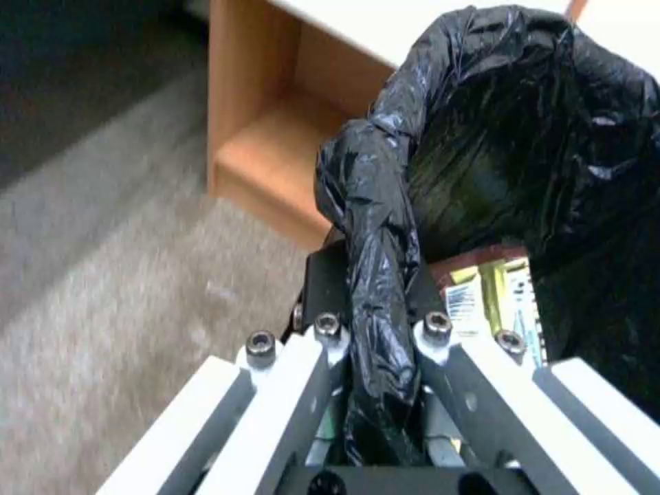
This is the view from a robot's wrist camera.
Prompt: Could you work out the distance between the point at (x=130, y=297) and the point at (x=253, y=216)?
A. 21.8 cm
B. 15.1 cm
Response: A

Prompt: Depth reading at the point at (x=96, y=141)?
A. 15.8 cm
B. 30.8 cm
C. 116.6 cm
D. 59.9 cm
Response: D

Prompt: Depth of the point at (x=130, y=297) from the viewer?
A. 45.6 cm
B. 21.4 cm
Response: A

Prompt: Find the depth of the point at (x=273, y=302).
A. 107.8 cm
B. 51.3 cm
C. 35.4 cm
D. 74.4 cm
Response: B

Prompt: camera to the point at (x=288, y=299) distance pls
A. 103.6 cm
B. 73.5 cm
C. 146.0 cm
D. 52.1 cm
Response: D

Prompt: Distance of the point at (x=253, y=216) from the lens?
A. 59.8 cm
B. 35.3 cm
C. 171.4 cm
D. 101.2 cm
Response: A

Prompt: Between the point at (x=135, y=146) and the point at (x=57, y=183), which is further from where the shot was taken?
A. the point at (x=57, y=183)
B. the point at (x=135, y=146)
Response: B

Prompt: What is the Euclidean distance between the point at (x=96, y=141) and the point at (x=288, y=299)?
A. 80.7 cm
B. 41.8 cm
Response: B

